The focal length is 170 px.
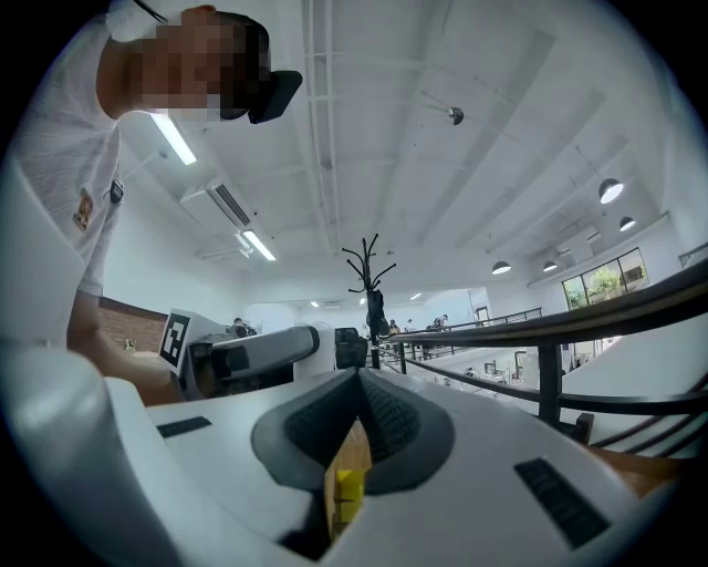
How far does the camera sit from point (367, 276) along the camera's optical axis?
118.8 centimetres

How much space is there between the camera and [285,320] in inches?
197.66

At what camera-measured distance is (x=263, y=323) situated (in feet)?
16.174

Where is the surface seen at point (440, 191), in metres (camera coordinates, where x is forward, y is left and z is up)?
(3.183, -1.901, 2.061)

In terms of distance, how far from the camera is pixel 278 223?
3.549 m

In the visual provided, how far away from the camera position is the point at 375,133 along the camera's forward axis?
79.97 inches

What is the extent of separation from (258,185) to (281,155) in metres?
0.769

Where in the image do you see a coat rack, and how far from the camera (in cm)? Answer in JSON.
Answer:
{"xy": [368, 284], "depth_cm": 115.2}

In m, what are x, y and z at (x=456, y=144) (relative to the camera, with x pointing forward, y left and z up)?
(2.119, -1.754, 2.418)

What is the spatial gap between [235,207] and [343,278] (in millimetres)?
3373

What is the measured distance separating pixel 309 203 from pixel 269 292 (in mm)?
3021

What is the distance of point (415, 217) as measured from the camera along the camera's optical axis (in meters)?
4.019

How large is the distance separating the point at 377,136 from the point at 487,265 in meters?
5.584

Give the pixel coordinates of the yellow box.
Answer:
(347, 490)

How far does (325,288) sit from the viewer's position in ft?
16.107

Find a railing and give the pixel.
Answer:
[553, 331]

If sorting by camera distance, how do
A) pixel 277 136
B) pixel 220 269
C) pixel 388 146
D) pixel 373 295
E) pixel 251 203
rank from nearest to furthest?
pixel 373 295
pixel 277 136
pixel 388 146
pixel 251 203
pixel 220 269

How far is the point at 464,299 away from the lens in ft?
17.959

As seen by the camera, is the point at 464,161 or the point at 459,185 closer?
the point at 464,161

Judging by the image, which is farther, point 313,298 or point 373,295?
point 313,298
